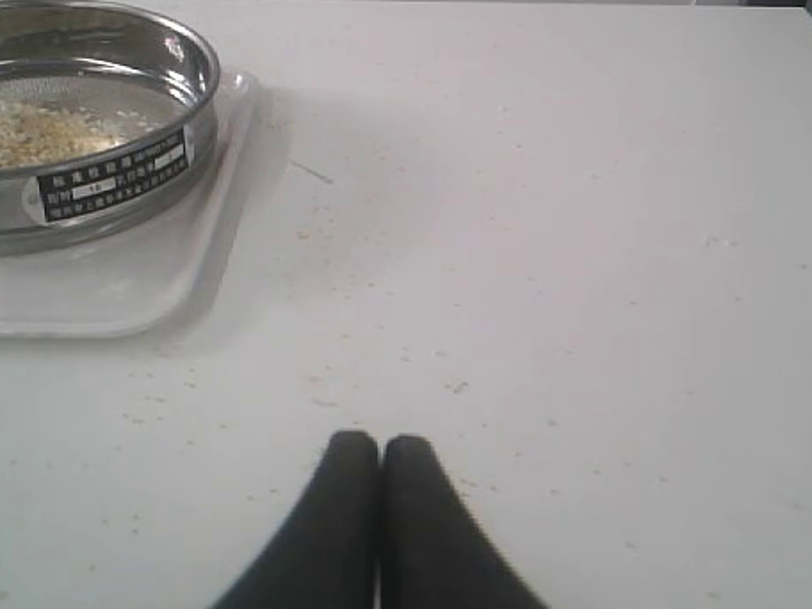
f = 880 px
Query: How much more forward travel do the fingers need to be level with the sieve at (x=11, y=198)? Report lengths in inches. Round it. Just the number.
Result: 11
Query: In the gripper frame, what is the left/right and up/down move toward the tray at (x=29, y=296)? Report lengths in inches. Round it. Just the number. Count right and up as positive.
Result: -6, -3
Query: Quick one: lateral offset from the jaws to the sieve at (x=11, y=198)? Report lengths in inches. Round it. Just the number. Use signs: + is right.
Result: -6
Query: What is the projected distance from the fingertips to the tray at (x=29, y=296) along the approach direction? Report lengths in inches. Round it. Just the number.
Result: 11
